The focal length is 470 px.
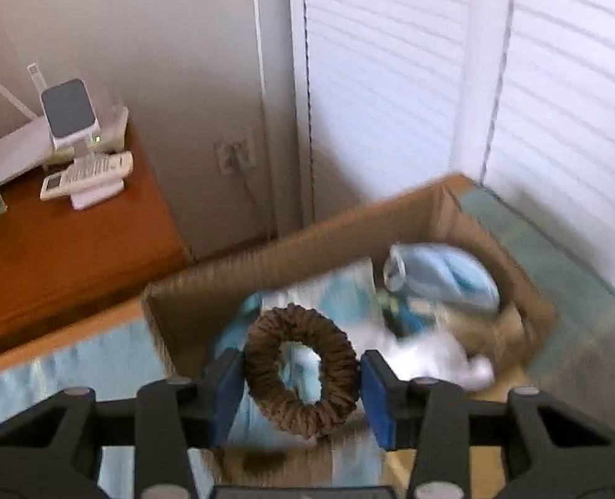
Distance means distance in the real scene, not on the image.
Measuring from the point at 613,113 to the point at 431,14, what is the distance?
0.27 metres

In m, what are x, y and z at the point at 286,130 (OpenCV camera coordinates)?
(-0.044, -0.249, 0.953)

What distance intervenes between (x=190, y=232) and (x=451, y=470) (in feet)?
3.27

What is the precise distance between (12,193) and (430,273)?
0.60 m

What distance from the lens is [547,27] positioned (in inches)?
12.69

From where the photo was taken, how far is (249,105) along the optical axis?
35.45 inches

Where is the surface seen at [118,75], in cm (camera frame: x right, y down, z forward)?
(-33.0, -30.5, 72.6)

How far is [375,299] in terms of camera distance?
0.29m

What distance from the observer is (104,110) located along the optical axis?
2.235 feet

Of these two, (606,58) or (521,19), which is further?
(521,19)

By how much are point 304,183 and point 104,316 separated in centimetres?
71.9

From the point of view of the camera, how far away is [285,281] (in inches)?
12.42

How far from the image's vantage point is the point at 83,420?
7.9 cm

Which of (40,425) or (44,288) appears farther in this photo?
(44,288)

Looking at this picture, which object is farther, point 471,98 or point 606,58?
point 471,98

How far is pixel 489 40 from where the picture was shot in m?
0.38

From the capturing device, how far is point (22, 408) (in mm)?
287

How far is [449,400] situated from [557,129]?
14.07 inches

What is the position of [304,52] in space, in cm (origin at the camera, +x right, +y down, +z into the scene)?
(-0.5, -36.4, 80.4)

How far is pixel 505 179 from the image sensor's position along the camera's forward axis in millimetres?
443

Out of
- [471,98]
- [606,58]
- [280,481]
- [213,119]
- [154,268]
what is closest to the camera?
[280,481]

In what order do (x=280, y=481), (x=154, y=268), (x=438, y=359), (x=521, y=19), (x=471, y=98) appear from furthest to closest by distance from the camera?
(x=154, y=268) > (x=471, y=98) > (x=521, y=19) > (x=438, y=359) > (x=280, y=481)

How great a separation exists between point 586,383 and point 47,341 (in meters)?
0.42
